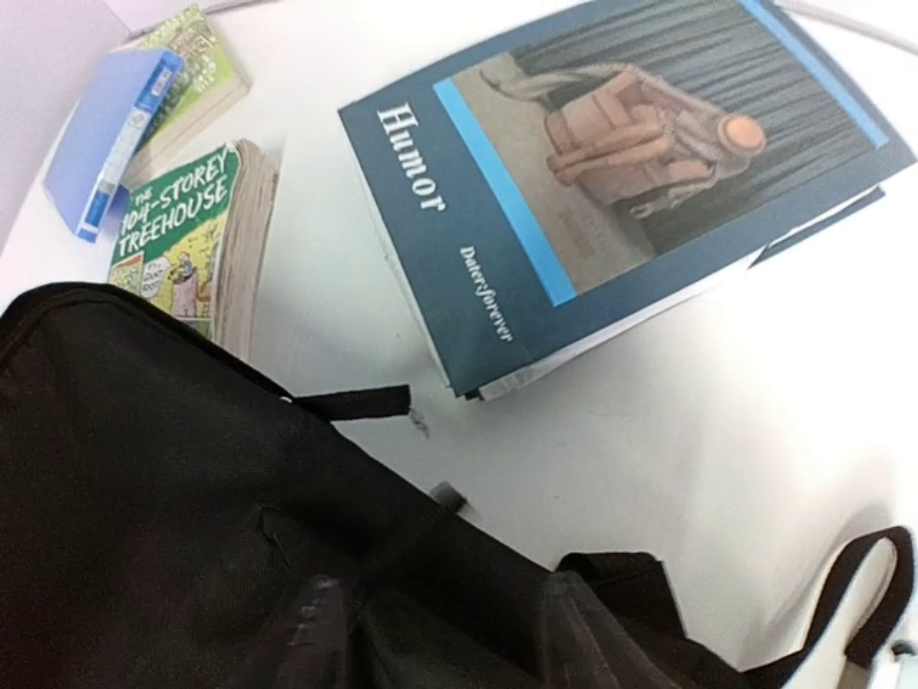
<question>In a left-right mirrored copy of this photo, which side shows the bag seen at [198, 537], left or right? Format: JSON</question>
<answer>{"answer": "right"}</answer>
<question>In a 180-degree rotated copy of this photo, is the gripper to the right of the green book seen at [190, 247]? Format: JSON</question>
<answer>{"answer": "no"}</answer>
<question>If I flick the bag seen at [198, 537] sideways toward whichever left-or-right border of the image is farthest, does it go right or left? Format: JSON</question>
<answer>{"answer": "right"}</answer>
